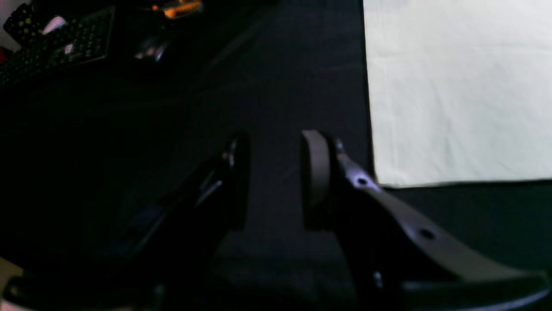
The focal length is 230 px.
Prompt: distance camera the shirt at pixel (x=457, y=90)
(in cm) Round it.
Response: About 21 centimetres.

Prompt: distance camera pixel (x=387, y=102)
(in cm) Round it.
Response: Its depth is about 23 centimetres.

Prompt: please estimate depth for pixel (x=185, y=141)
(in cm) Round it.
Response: 29 centimetres, roughly.

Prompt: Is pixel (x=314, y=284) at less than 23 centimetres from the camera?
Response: Yes.

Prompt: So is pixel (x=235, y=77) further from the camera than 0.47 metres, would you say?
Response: No.

